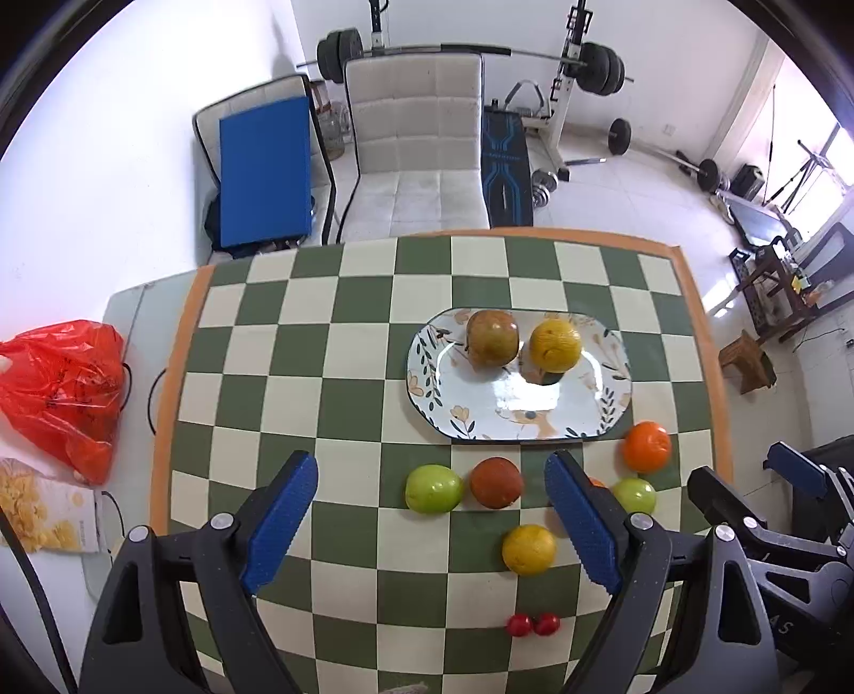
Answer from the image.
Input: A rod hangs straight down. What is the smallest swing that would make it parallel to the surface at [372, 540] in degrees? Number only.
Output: 90
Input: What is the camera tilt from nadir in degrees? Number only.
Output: 23
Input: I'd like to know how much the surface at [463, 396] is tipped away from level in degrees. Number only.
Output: 3
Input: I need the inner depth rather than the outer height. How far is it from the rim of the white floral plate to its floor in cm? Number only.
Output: 1.9
